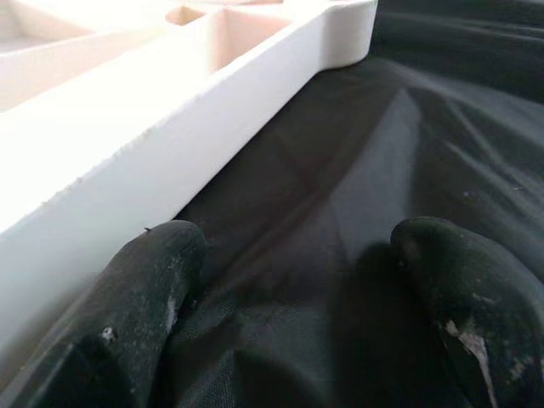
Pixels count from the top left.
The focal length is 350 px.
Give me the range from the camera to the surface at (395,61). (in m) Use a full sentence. The photo places the surface at (395,61) at a depth of 0.215 meters.
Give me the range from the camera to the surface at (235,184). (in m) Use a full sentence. The photo places the surface at (235,184) at a depth of 0.121 meters.
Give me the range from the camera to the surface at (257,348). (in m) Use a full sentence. The photo places the surface at (257,348) at a depth of 0.075 meters.
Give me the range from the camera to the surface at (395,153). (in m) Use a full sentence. The photo places the surface at (395,153) at a depth of 0.138 meters.
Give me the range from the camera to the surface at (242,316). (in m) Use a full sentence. The photo places the surface at (242,316) at a depth of 0.082 meters.
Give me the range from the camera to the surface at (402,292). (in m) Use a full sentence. The photo places the surface at (402,292) at a depth of 0.089 meters.
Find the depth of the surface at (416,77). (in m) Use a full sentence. The distance from the camera to the surface at (416,77) is 0.192 meters.
